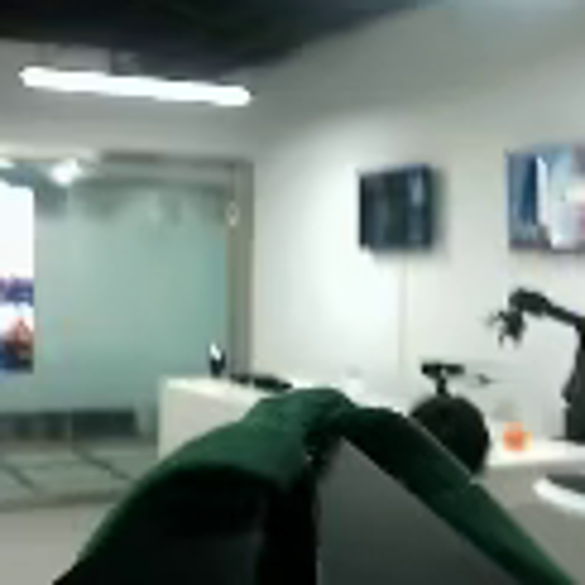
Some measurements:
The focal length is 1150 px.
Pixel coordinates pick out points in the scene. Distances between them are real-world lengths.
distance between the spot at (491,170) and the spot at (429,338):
75cm
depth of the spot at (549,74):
411cm
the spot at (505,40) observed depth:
431cm
